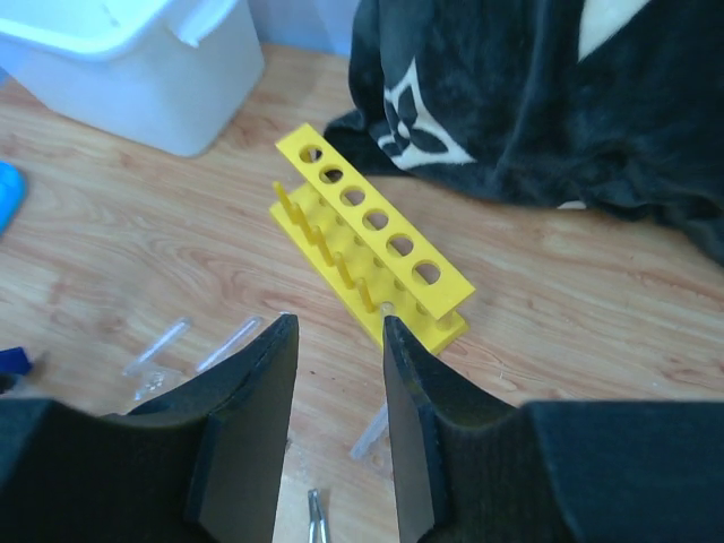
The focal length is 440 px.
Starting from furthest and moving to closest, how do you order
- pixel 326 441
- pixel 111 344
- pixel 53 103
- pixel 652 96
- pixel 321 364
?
pixel 53 103 → pixel 111 344 → pixel 321 364 → pixel 326 441 → pixel 652 96

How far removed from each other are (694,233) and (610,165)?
0.118 m

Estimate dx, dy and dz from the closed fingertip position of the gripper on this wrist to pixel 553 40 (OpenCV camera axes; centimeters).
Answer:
(13.2, -16.7, 13.2)

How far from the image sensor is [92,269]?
0.495 meters

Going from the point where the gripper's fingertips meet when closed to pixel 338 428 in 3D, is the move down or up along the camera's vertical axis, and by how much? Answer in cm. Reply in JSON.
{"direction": "down", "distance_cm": 12.1}

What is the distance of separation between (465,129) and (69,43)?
359mm

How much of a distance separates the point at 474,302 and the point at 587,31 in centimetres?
23.7

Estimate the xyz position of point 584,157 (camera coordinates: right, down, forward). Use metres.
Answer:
(0.170, -0.083, 0.329)

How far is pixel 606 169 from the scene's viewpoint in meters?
0.337

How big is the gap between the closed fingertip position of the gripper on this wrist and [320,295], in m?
0.297

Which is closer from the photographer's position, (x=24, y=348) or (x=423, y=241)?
(x=423, y=241)

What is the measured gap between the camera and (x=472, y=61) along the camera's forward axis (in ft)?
1.072

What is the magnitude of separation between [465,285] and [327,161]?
0.558ft

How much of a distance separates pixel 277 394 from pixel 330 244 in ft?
1.130

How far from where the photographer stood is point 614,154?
321 millimetres

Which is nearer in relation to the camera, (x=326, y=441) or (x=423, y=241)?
(x=423, y=241)

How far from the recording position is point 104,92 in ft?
1.518

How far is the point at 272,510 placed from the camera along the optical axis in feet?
0.352

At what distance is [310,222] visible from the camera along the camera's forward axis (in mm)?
466

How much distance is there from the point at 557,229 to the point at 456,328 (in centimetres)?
15.3

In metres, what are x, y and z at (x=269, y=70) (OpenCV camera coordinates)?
(-0.121, -0.270, 0.597)

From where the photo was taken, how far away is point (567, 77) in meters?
0.290

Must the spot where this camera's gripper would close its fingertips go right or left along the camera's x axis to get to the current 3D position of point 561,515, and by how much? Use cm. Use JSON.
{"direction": "right", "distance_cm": 2.0}

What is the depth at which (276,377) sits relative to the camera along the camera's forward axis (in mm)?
109

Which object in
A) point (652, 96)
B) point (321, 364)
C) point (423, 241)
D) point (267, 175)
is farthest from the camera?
point (267, 175)

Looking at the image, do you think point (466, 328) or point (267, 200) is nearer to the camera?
point (466, 328)

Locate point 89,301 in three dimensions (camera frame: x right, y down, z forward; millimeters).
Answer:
(-293, 36, 476)
